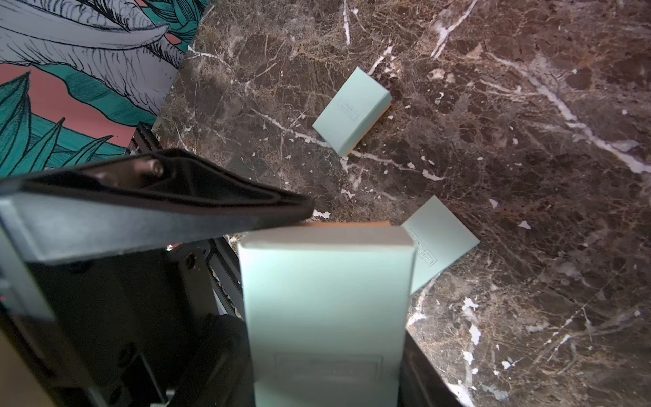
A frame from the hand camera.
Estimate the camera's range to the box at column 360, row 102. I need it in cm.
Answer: 25.2 centimeters
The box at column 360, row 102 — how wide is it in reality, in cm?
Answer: 5.5 centimeters
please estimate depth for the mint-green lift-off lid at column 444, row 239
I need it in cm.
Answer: 20.1 centimeters
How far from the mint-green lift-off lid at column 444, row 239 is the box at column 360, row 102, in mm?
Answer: 158 millimeters
